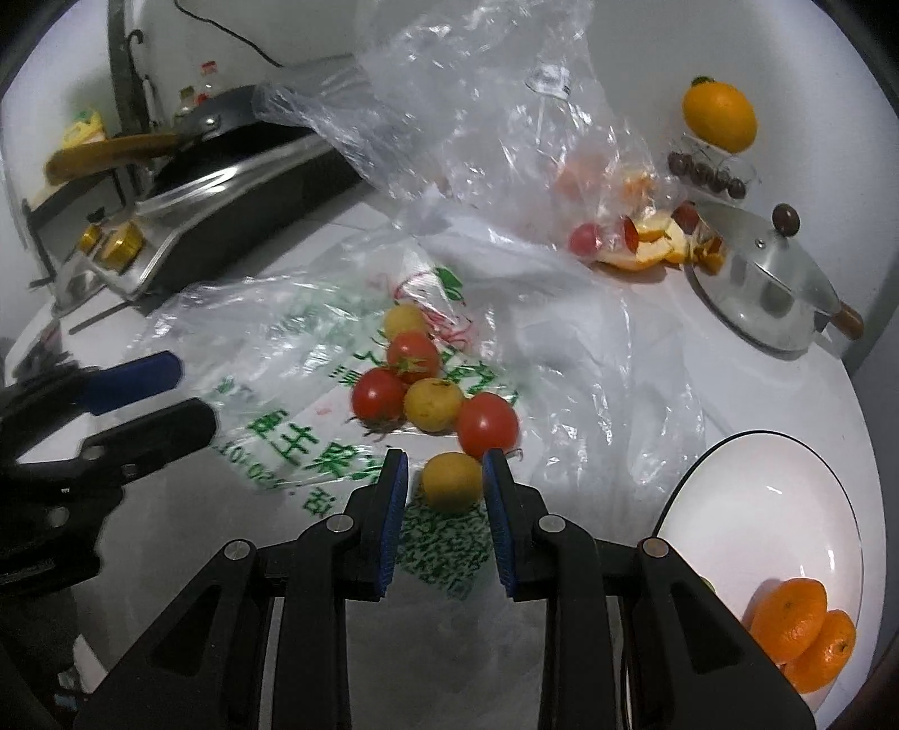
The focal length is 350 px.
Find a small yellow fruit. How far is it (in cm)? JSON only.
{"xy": [404, 318], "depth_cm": 18.8}
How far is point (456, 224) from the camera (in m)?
0.180
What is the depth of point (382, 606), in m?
0.110
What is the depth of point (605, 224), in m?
0.228
